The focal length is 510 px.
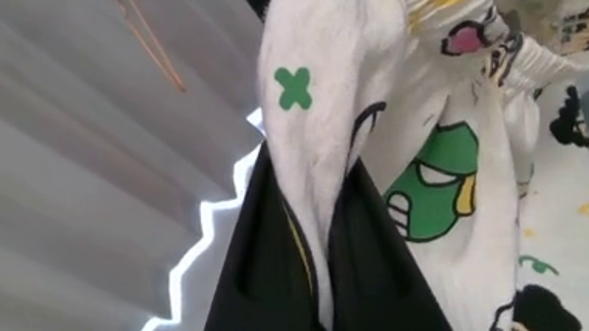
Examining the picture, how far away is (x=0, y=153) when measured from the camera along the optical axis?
0.973 meters

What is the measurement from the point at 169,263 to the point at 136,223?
0.169 m

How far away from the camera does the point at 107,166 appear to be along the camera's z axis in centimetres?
116.4

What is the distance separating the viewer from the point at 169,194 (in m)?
1.318

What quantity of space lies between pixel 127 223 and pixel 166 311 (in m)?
0.300

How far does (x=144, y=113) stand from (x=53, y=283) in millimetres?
446

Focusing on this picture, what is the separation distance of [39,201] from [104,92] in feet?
0.919

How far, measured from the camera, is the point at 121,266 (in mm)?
1243

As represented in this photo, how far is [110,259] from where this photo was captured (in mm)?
1217

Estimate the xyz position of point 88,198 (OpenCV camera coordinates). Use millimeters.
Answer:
(-479, 78, 1143)

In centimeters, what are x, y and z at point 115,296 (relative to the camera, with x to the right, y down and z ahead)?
(-45.3, 32.9, 124.6)

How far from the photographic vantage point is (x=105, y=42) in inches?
42.78

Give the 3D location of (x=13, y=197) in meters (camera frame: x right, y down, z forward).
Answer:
(-0.587, 0.067, 1.011)

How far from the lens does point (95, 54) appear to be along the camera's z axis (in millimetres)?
1076

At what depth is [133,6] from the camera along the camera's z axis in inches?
44.13

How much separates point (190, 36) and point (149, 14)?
0.438 ft

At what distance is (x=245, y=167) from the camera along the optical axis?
1.506 metres
